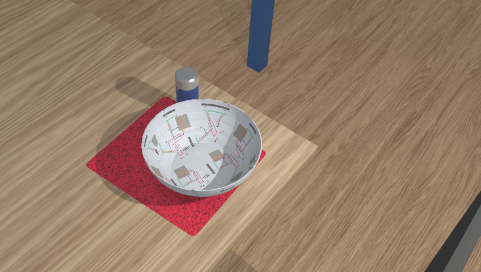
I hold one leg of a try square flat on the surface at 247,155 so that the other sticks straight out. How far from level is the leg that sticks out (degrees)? 37
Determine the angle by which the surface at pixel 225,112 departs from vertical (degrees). 22
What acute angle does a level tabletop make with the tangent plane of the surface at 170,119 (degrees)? 64
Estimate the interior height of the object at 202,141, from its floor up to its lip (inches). 3
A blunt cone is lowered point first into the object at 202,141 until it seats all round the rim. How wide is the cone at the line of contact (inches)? 10
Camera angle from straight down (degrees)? 41
